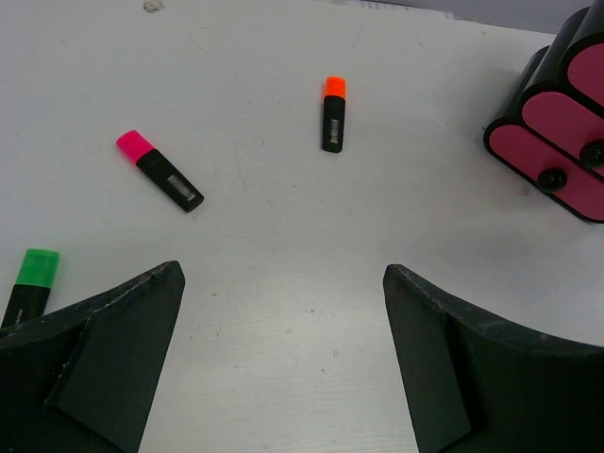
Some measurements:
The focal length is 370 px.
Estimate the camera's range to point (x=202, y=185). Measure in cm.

38.9 cm.

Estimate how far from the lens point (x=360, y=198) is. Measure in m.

0.422 m.

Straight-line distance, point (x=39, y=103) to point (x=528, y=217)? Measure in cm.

58.1 cm.

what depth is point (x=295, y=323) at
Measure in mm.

352 mm.

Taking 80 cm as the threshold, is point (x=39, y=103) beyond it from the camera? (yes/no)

No.

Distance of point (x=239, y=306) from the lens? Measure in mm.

348 mm.

